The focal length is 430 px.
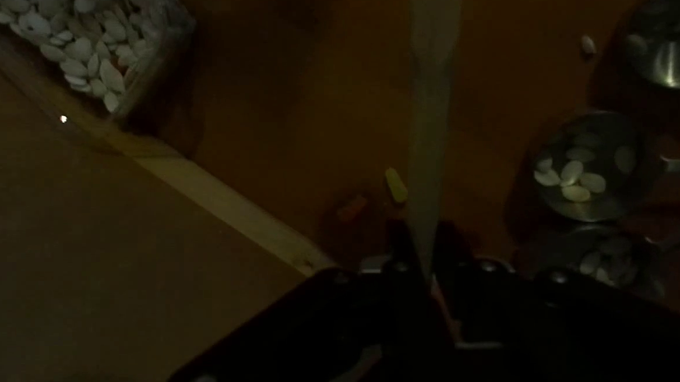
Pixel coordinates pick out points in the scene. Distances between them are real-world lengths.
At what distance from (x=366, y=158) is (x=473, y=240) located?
0.348ft

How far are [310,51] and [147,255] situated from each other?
185mm

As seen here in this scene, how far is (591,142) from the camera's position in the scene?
0.28 meters

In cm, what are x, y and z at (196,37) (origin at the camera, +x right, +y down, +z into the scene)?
(-11.5, -12.3, 34.6)

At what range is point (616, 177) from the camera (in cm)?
28.7

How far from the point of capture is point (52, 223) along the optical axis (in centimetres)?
26.9

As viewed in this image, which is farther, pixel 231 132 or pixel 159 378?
pixel 231 132

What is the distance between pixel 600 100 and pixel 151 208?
0.32 m

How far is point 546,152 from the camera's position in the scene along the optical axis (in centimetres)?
29.1

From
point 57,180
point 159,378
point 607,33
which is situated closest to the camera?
point 159,378

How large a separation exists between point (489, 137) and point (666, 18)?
0.12 m

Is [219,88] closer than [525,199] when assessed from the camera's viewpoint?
No

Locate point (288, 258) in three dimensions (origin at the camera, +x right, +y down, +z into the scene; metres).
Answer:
(-0.042, 0.055, 0.347)

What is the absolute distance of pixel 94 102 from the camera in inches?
14.15

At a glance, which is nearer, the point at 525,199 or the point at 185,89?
the point at 525,199

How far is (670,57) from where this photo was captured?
25.1 centimetres

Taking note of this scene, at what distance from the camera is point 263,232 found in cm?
35.7

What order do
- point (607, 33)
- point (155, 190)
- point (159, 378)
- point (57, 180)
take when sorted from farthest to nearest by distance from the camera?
point (155, 190)
point (57, 180)
point (607, 33)
point (159, 378)

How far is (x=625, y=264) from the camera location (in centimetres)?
28.7

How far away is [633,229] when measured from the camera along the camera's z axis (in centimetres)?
29.8

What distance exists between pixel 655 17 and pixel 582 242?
14.6cm

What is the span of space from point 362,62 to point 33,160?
0.24 metres

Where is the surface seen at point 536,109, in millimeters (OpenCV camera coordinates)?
(135, -56, 292)
